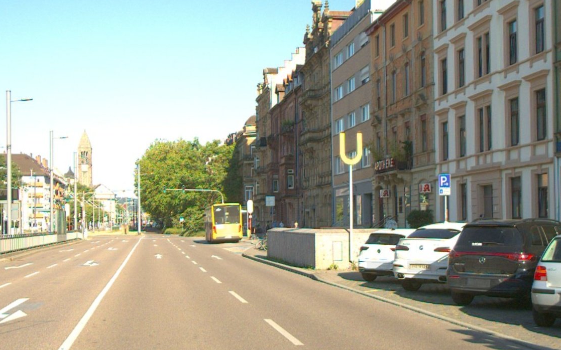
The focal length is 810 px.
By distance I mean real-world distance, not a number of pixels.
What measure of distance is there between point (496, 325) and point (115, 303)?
721cm

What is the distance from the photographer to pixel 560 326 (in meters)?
12.7

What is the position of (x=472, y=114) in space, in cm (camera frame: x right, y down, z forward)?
(984, -294, 4259)

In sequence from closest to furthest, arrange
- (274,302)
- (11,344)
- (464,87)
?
(11,344), (274,302), (464,87)

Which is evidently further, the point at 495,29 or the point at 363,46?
the point at 363,46

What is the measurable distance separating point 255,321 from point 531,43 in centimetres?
2736

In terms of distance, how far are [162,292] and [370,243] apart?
6.87m

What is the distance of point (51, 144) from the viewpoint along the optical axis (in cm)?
6503

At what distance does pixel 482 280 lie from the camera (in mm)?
15449

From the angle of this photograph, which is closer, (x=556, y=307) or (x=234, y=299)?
(x=556, y=307)

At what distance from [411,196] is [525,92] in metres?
16.2

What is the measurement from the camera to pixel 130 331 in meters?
11.4

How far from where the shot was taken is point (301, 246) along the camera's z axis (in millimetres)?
30317

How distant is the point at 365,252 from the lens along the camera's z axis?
75.3ft

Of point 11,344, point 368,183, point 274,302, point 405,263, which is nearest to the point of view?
point 11,344

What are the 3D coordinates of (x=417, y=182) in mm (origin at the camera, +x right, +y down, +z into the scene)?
(8459, 461, 51111)

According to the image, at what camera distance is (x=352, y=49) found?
68.3 m

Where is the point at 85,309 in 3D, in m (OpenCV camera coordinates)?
(-3.59, 2.36, 14.67)

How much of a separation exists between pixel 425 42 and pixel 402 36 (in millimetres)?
4834

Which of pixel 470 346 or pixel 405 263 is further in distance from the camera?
pixel 405 263

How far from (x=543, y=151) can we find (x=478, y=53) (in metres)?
8.30

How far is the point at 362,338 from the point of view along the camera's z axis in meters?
11.3

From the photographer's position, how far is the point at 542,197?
36355 millimetres
